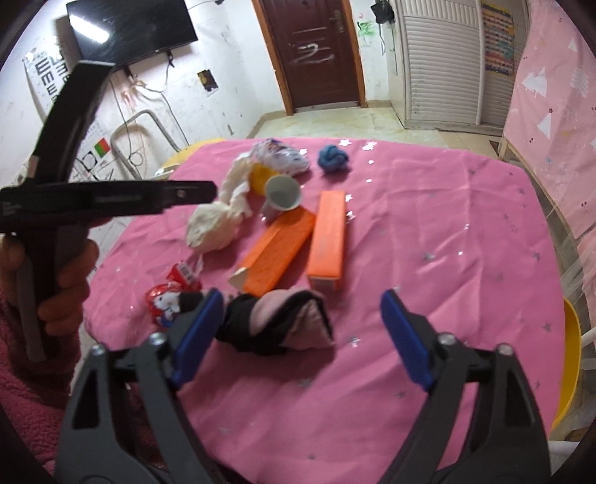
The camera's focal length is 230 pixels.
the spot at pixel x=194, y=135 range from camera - 52.4 inches
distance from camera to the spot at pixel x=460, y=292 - 5.6 inches
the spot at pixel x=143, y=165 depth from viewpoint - 36.7 inches
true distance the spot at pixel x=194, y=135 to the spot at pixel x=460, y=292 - 64.1 inches
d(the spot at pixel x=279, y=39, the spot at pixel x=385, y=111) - 53.7 inches
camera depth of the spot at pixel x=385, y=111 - 79.7 inches
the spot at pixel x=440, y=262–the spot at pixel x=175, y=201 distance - 8.3 inches
